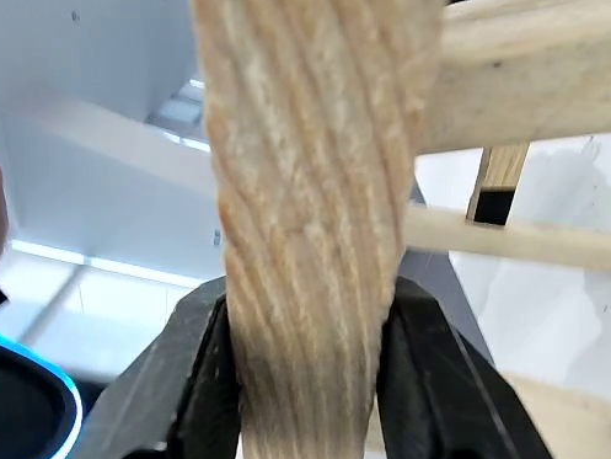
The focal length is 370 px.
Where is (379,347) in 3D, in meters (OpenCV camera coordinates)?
(0.014, 0.022, 0.067)

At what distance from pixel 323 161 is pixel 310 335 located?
31 mm

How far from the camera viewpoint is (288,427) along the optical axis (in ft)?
0.24

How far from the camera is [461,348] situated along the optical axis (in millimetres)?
61

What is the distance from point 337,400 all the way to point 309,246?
0.104 ft

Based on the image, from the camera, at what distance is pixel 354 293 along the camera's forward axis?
0.06 m

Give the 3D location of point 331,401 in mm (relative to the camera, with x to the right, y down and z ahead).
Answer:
(5, 34, 70)

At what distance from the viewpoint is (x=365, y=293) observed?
64 millimetres

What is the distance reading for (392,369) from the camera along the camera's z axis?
2.57 inches

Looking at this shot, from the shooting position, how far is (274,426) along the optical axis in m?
0.07

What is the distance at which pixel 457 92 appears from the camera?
7.5cm

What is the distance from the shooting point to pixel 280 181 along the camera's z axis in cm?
6.1

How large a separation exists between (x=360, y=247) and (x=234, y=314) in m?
0.03
